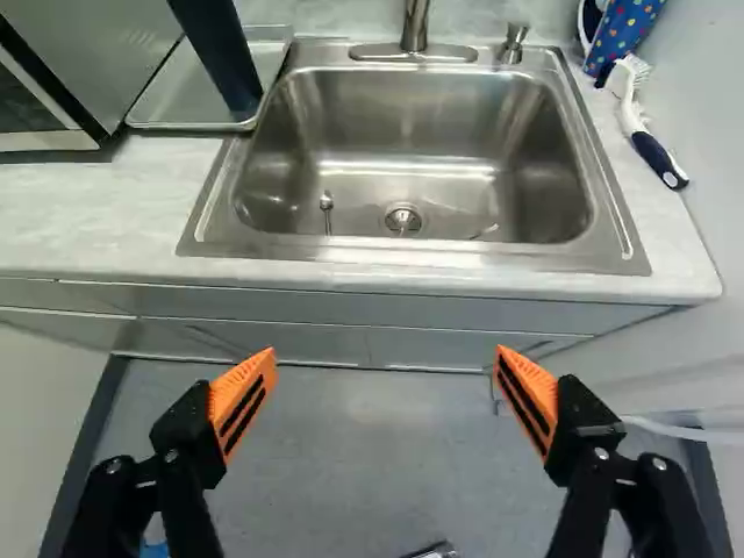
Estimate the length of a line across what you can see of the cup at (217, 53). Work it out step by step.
Actual size ≈ 7.9 cm
Opposite edges: (202, 62), (246, 39)
Size in the image = √((246 − 202)² + (62 − 39)²) = 50 px
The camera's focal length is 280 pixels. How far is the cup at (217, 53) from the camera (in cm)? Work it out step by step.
Distance from the camera = focal length × actual size / size in the image = 280 × 7.9 / 50 = 44.2 cm
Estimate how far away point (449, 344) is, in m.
0.647
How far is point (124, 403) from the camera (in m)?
1.122
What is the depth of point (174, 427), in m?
0.108
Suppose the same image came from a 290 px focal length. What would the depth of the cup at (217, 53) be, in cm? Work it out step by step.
Distance from the camera = focal length × actual size / size in the image = 290 × 7.9 / 50 = 45.8 cm
